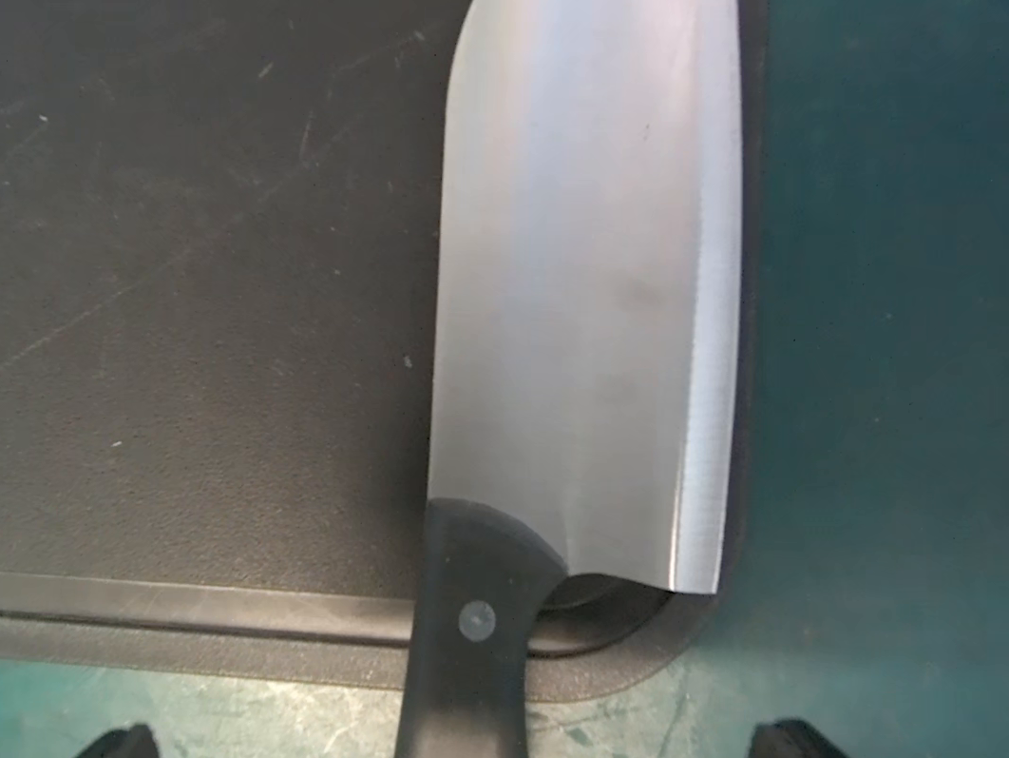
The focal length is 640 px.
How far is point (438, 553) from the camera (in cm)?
14.6
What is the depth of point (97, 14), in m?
0.16
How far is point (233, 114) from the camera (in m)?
0.16
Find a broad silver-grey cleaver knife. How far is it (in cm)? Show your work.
Pixel: (595, 128)
Opposite edges: (432, 429), (731, 454)
Apparent size = √((731 − 432)² + (454 − 429)²) = 300 px
Real size ≈ 6.9 cm
Distance = focal length × real size / apparent size = 640 × 6.9 / 300 = 14.7 cm
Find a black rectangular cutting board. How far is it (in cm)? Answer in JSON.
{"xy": [18, 390], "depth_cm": 16.3}
